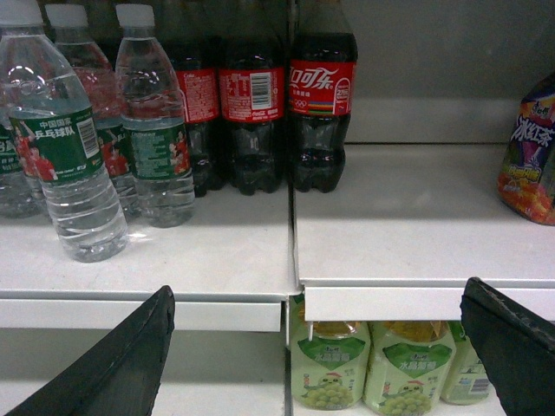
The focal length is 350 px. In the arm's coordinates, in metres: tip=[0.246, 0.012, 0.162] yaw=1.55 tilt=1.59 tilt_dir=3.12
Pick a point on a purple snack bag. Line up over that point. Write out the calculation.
Purple snack bag: pixel (529, 155)
Going straight down, the gripper lands: below the image
Error right in the image ≈ 0.261 m
Error up in the image ≈ 0.292 m
Image right, in the arm's axes = (cos(yaw), sin(yaw)) = (cos(1.55), sin(1.55)) = (0.021, 1.000)
Image up, in the arm's axes = (-sin(yaw), cos(yaw)) = (-1.000, 0.021)
Move = error right × image right + error up × image up = 0.261 × (0.021, 1.000) + 0.292 × (-1.000, 0.021) = (-0.287, 0.267) m
Target = tip + move = (0.246, 0.012) + (-0.287, 0.267) = (-0.041, 0.279) m
Distance to move = √((-0.287)² + 0.267²) = 0.392 m
Lined up to begin with (within 0.02 m)? 0.392 ≥ 0.02, so no
